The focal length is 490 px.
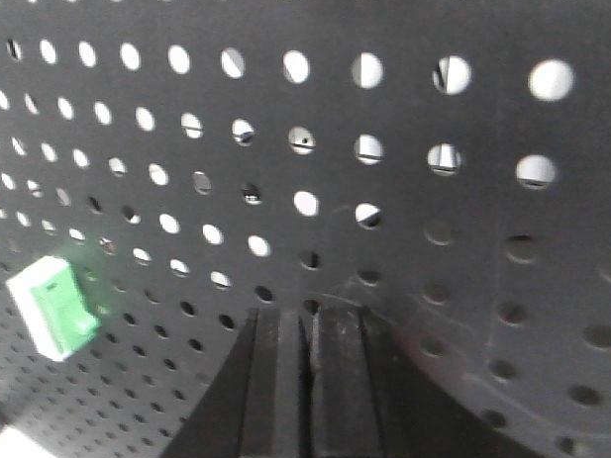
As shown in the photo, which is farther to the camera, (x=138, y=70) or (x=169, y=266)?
(x=169, y=266)

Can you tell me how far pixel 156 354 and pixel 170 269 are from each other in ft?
0.155

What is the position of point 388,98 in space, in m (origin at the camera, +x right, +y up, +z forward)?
(0.017, 0.027, 0.099)

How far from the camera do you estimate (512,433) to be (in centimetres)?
12.5

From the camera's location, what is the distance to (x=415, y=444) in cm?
6.9

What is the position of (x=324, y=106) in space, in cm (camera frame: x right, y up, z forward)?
(0.4, 2.7, 10.7)

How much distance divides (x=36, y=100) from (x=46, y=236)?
57 mm

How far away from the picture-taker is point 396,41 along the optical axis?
9.3 centimetres

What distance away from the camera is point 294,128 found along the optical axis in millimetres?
113

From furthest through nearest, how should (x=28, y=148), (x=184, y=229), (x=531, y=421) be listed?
1. (x=28, y=148)
2. (x=184, y=229)
3. (x=531, y=421)

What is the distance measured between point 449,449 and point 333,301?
68mm

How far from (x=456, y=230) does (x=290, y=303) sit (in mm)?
55

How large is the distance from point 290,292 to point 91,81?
0.081 m

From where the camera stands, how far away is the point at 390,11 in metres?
0.091

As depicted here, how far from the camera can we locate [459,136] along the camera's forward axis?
0.315 feet

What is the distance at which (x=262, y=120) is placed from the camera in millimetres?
116

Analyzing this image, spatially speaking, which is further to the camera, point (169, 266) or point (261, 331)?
point (169, 266)

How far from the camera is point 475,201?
0.101 metres

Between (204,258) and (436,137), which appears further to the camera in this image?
(204,258)

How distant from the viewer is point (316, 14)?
0.321ft

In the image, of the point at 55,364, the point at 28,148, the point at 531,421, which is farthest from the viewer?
the point at 55,364

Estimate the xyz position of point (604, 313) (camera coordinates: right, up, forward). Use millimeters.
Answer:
(60, -17, 100)

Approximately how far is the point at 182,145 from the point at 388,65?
0.061 metres
